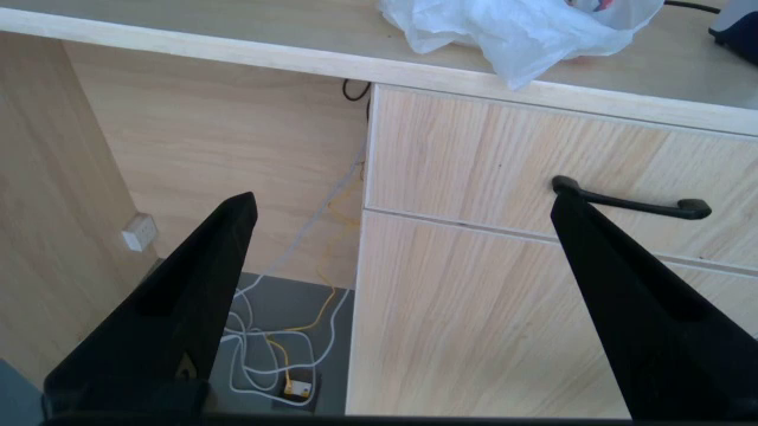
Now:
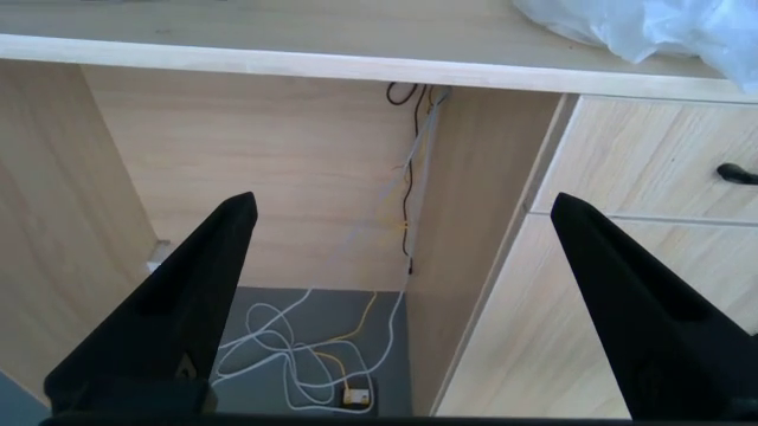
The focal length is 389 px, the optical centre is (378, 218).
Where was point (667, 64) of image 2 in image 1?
[466, 57]
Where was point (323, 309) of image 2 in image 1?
[287, 299]
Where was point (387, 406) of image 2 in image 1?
[325, 402]
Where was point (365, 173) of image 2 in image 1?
[326, 167]
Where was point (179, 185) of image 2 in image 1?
[154, 160]
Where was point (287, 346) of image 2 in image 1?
[242, 329]
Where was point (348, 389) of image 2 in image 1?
[290, 380]
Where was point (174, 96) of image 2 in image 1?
[146, 74]
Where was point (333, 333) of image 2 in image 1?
[291, 323]
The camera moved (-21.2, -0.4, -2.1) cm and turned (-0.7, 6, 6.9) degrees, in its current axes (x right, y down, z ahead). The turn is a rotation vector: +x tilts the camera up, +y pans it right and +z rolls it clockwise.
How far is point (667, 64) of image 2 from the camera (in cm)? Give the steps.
Same point in image 1: (466, 57)
Lens distortion: small
Corrected for the turn = (466, 57) rotated by (0.7, -6, -6.9) degrees = (405, 47)
Disparity in x = 405 − 667 = -262 px
Pixels from centre = 405 − 378 = 27 px
Depth = (focal length × move right − pixels from centre × move ahead) / disparity = (389 × (-21.2) − 27 × (-2.1)) / (-262) = (-8246.8 − (-56.7)) / (-262) = -8190.1 / (-262) = 31.3 cm
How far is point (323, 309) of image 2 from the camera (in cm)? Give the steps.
Same point in image 1: (287, 299)
Lens distortion: small
Corrected for the turn = (287, 299) rotated by (0.7, -6, -6.9) degrees = (254, 309)
Disparity in x = 254 − 323 = -69 px
Pixels from centre = 254 − 378 = -124 px
Depth = (focal length × move right − pixels from centre × move ahead) / disparity = (389 × (-21.2) − (-124) × (-2.1)) / (-69) = (-8246.8 − 260.4) / (-69) = -8507.2 / (-69) = 123.3 cm
